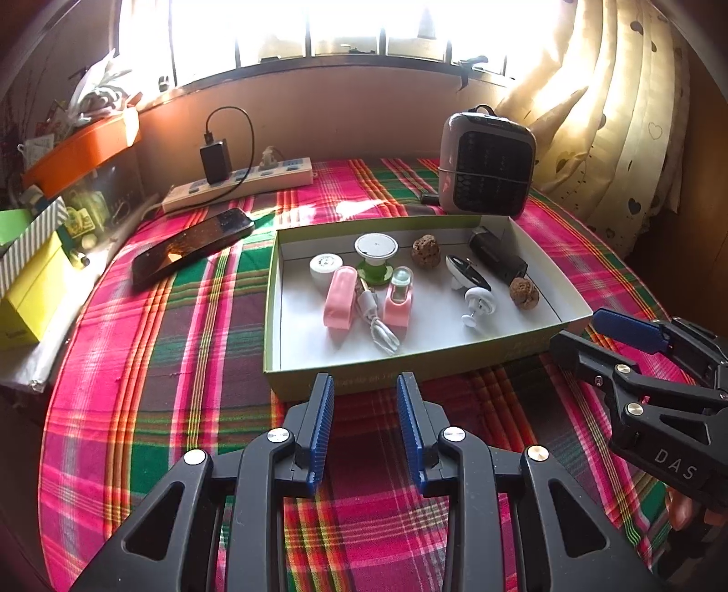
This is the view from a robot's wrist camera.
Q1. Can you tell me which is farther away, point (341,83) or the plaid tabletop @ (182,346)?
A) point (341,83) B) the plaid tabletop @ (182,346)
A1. A)

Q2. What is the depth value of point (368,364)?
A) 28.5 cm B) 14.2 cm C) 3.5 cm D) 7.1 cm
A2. B)

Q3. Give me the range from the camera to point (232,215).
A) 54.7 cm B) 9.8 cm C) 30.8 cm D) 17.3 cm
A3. C)

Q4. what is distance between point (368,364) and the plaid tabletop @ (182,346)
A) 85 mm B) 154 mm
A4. B)

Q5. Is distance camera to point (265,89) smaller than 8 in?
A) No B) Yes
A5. A)

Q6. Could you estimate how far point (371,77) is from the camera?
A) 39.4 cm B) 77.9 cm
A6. A)

